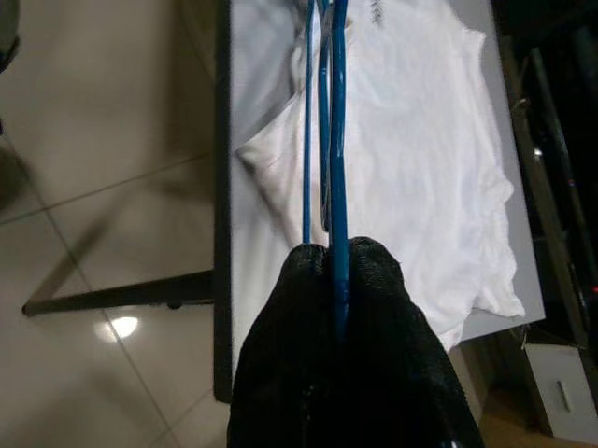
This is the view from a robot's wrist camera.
Does the camera see the spot at pixel (156,418) from a shorter distance than the spot at pixel (228,175)? True or false?
False

Along the viewing direction, how far away is the spot at pixel (341,264)?
7.5 centimeters from the camera.

Who is nearer to the camera, the spot at pixel (124,327) or the spot at pixel (242,291)?
The spot at pixel (242,291), by the look of it.

depth of the spot at pixel (237,23)
The camera is 24.2 centimeters from the spot at pixel (237,23).

Depth reading at the spot at pixel (457,315)?
Maybe 37.5 centimeters.

Measure the straight-line distance from the spot at pixel (228,175) to the spot at pixel (341,264).
Best guess: 16.0 centimeters.

What's the length of the vector from the spot at pixel (242,291) to the spot at pixel (457,315)?
25.5 centimeters

